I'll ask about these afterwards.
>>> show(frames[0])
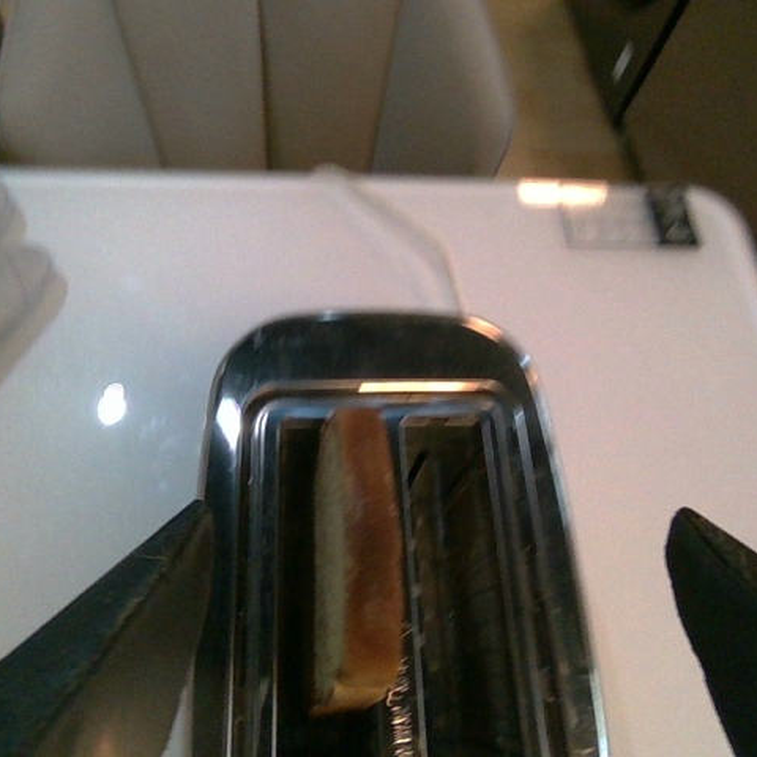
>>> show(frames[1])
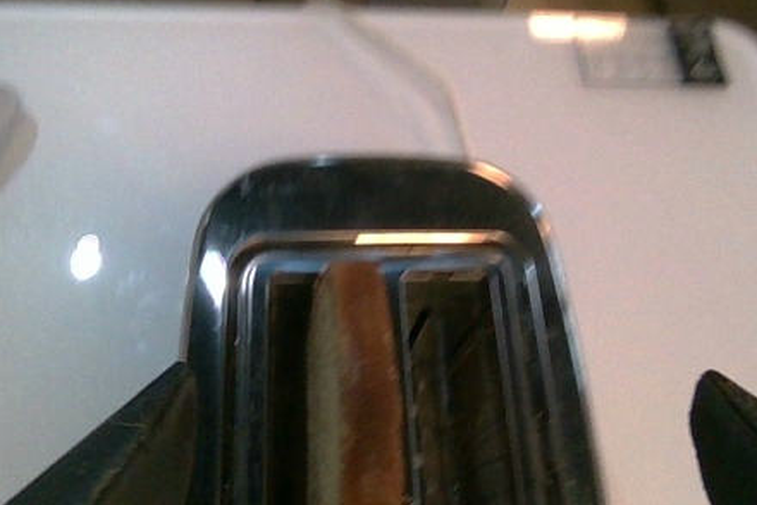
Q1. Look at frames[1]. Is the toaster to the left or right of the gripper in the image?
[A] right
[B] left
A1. [B]

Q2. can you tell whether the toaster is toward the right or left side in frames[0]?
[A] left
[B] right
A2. [A]

